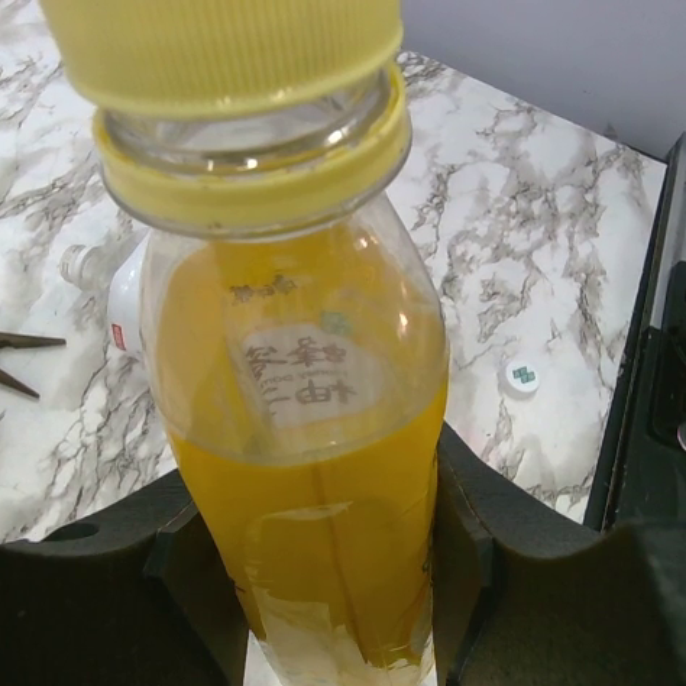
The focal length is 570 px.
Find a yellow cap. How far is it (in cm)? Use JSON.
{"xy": [172, 58], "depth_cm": 4.8}
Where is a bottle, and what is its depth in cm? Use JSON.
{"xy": [253, 122], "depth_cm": 5.4}
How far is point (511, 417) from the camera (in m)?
0.429
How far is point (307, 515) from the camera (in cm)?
8.5
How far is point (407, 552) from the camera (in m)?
0.099
